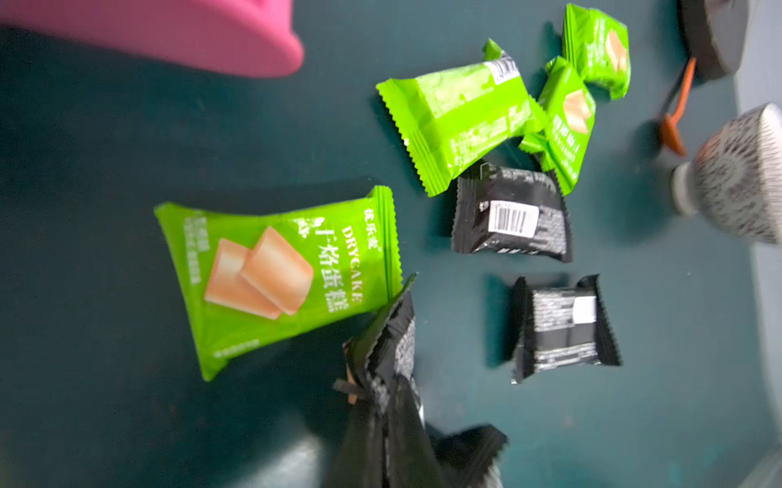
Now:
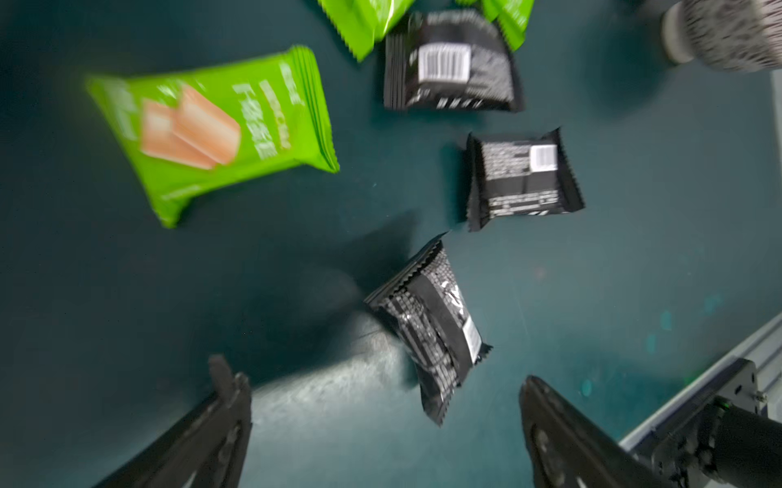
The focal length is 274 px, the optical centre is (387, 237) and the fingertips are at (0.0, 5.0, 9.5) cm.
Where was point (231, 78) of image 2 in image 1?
[316, 221]
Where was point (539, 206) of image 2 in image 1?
[579, 359]
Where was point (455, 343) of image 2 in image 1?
out of view
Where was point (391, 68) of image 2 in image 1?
[461, 211]
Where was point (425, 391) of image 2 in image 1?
out of view
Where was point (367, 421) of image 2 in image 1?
out of view
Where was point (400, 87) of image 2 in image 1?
[467, 231]
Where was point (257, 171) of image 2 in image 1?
[321, 322]
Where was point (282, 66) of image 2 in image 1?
[366, 211]
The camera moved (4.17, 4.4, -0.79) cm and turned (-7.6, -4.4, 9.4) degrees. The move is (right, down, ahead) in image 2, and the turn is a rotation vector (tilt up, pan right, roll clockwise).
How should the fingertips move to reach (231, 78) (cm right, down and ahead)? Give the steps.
In image 1: (316, 221)
Lens distortion: small
With the camera's turn undone = (316, 221) rotated by (7.6, 4.4, -9.4) degrees = (333, 195)
Shift in y = 195 - 78 = 117 px
Pixels from centre = 195 - 237 = -42 px
Depth = (focal length × move down - pixels from centre × move ahead) / shift = (274 × 4.4 - (-42) × (-0.79)) / 117 = (1205.6 - 33.18) / 117 = 1172.42 / 117 = 10.0 cm
Right of the camera ≈ -5.6 cm
Down from the camera ≈ -5.4 cm
From the fingertips = (right, down, depth) - fingertips = (-5.6, -5.4, 10.0) - (0.0, 5.0, 9.5) = (-5.6, -10.4, 0.5) cm
Would the fingertips close on that exact spot? no
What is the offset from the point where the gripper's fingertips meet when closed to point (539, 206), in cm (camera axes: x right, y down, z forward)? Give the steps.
In image 1: (579, 359)
Lens distortion: small, but non-square pixels can throw off triangulation
Estimated depth ≈ 16.8 cm
Right of the camera = (x - centre x) × depth / focal length = (539 - 387) × 16.8 / 274 = 9.3 cm
Down from the camera = (y - centre y) × depth / focal length = (206 - 237) × 16.8 / 274 = -1.9 cm
From the fingertips = (right, down, depth) - fingertips = (9.3, -1.9, 16.8) - (0.0, 5.0, 9.5) = (9.3, -6.9, 7.3) cm
Would the fingertips close on that exact spot? no
